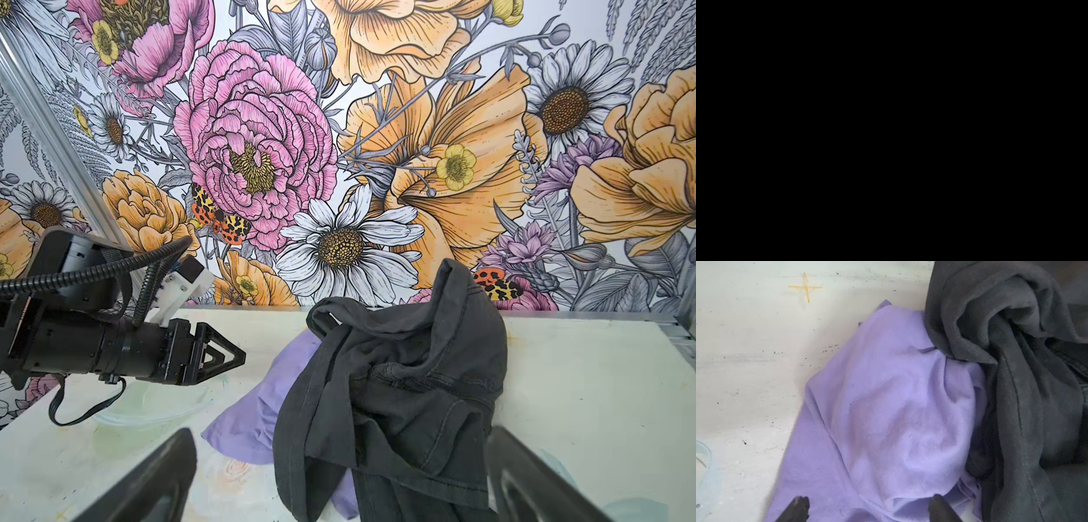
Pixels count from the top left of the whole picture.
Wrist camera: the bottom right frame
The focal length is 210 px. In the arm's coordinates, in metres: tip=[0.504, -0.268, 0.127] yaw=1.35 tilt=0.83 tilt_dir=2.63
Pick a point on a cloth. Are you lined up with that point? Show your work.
Cloth: at (885, 419)
Where the gripper would land, going straight down: (832, 487)
Error right in the picture ≈ 0.032 m
Error up in the picture ≈ 0.050 m
Picture right, in the arm's axes = (cos(yaw), sin(yaw)) = (cos(1.35), sin(1.35)) = (0.219, 0.976)
Picture up, in the arm's axes = (-sin(yaw), cos(yaw)) = (-0.976, 0.219)
Move = error right × picture right + error up × picture up = 0.032 × (0.219, 0.976) + 0.050 × (-0.976, 0.219) = (-0.042, 0.042) m
Target = tip + move = (0.504, -0.268) + (-0.042, 0.042) = (0.462, -0.226) m
Distance to move = √((-0.042)² + 0.042²) = 0.059 m
Lined up (within 0.02 m)? 0.059 ≥ 0.02, so no
